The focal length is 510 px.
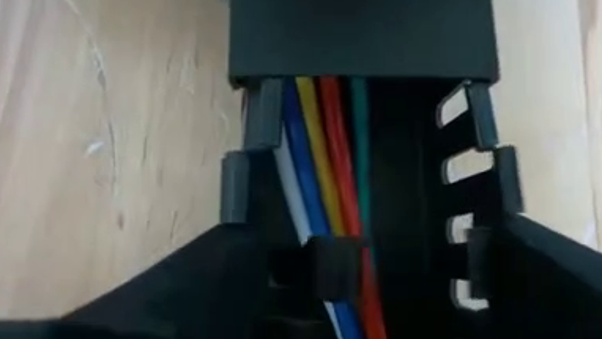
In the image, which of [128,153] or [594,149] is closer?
[128,153]

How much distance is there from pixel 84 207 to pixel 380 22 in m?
0.09

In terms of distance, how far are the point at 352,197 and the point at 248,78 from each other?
3.3cm

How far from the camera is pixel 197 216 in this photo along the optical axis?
0.439 feet

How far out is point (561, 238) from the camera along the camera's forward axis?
83 mm

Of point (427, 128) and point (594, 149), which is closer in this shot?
point (427, 128)

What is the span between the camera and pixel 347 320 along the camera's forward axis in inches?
4.03

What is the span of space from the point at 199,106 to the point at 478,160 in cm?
7.8

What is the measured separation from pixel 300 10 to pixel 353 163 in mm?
34

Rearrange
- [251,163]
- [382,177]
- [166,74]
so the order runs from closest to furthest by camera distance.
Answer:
[251,163], [382,177], [166,74]

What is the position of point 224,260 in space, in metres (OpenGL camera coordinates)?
(-0.012, -0.014, -0.082)

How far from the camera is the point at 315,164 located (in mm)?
105

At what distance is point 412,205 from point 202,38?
73mm

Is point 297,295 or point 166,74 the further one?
point 166,74

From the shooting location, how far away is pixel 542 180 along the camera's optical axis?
150mm

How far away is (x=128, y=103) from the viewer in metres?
0.14

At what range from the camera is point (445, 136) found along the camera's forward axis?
4.17 inches

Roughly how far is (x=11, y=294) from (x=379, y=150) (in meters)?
0.09

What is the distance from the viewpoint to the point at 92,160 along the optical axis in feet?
0.43

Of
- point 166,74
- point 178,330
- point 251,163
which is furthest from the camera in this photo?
point 166,74

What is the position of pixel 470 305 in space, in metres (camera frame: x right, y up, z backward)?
(0.035, -0.028, -0.106)

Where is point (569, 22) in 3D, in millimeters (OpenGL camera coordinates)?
(86, 47, -158)

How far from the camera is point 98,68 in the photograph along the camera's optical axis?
13.5 centimetres
